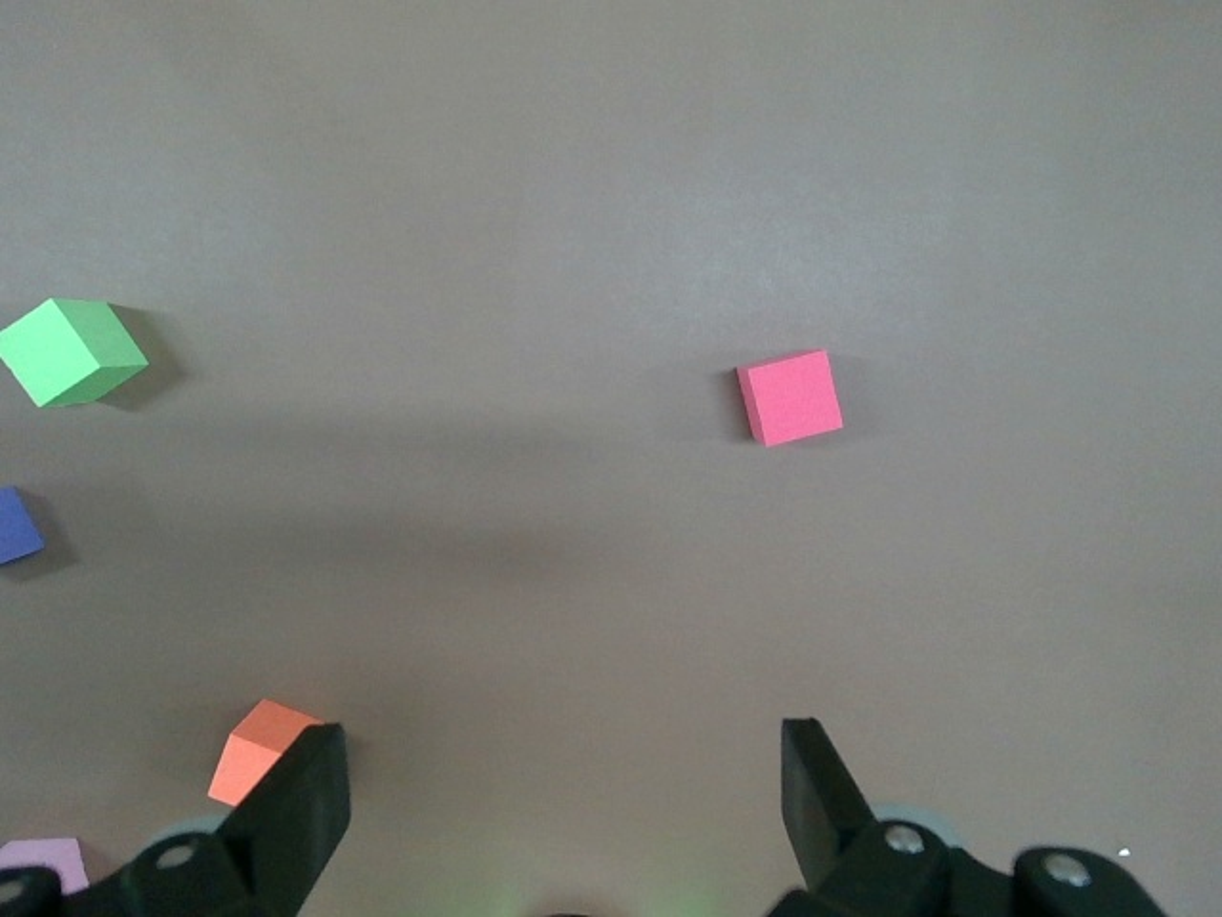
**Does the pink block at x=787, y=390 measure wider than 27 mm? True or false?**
true

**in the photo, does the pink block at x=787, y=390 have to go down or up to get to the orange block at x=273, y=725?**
down

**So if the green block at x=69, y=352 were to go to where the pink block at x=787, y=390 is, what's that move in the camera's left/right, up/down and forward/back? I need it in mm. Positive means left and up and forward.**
-532, -28, 11

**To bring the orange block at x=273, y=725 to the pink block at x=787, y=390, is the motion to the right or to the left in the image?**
right

